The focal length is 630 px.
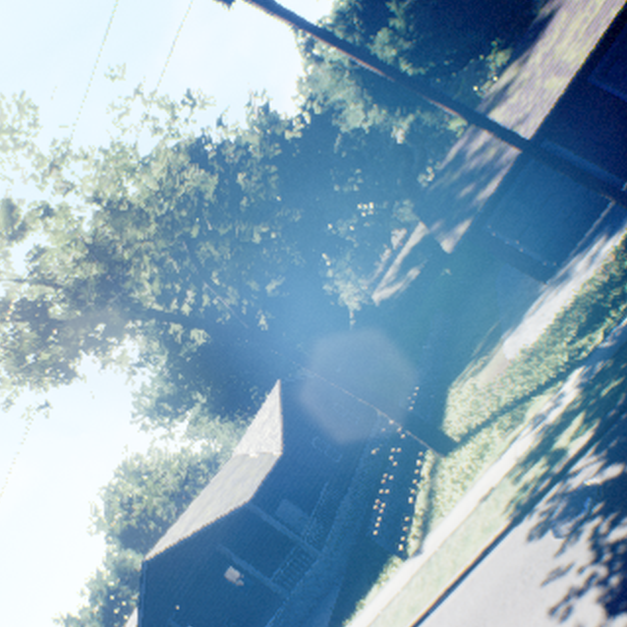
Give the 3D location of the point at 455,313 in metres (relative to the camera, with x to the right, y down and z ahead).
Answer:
(9.49, 0.26, 46.49)

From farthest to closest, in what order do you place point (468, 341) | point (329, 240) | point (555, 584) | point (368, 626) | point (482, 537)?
1. point (329, 240)
2. point (468, 341)
3. point (368, 626)
4. point (482, 537)
5. point (555, 584)

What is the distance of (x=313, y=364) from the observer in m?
21.6

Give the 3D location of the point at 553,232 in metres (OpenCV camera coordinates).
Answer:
(8.22, -2.69, 24.36)

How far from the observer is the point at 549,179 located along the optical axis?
24048 mm

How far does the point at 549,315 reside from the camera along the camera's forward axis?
21.1 metres

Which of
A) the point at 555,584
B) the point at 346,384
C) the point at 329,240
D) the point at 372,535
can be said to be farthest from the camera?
the point at 329,240

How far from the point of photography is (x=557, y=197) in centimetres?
2409

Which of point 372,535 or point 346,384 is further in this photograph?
point 346,384

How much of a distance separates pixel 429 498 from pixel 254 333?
779 cm

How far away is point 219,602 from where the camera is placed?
31.2m

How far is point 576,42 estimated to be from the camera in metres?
23.0

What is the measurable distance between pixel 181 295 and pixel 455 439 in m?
27.0

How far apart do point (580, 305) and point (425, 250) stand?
38.5 meters

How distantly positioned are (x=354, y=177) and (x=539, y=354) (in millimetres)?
41125

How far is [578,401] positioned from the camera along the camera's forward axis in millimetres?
13586

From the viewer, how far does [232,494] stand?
25570 millimetres

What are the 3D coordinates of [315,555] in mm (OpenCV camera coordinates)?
(-16, 9256, 23533)

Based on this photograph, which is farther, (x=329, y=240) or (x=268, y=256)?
(x=329, y=240)

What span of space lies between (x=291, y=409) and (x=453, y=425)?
11.1 metres

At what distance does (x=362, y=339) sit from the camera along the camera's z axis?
174ft

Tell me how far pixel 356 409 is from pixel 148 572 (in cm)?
1568
